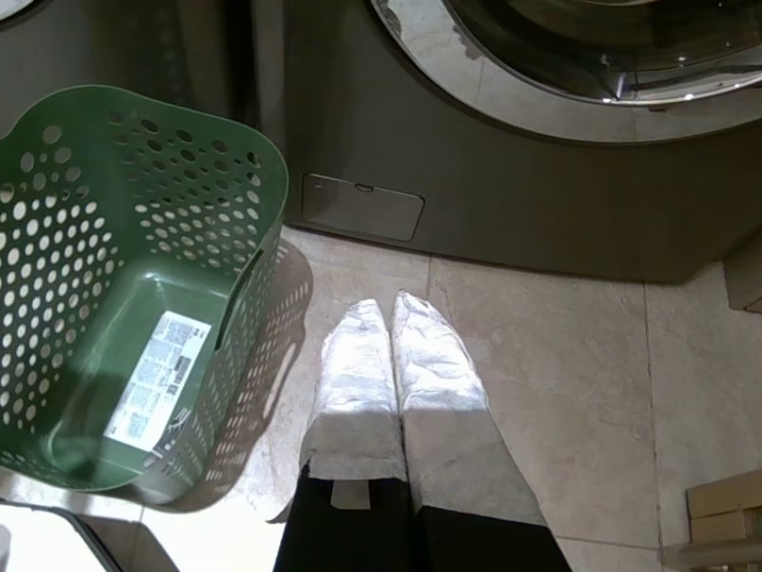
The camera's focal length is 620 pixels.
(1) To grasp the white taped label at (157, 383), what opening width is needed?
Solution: 7.0cm
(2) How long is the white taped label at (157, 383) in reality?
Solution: 19.1cm
